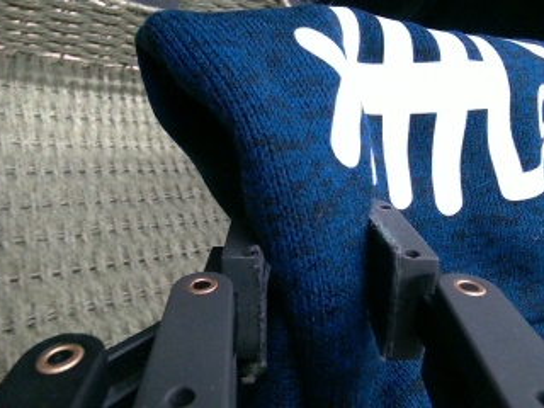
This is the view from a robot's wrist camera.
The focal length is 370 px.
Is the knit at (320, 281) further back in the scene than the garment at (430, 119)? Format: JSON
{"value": false}
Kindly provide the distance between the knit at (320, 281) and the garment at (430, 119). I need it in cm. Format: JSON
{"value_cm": 7.6}
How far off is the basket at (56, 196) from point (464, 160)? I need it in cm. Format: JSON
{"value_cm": 25.0}
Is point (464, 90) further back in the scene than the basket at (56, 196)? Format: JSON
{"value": false}
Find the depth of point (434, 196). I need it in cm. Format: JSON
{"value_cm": 12.4}
